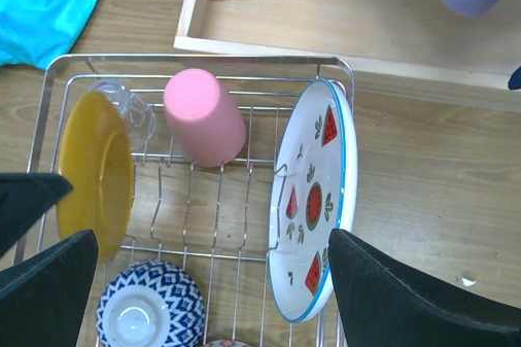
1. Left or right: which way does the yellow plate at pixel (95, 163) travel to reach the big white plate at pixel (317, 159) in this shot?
right
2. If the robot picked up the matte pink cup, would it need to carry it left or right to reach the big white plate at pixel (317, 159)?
right
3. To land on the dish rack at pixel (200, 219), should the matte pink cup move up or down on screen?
down
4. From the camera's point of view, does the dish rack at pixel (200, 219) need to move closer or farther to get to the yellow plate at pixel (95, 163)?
closer
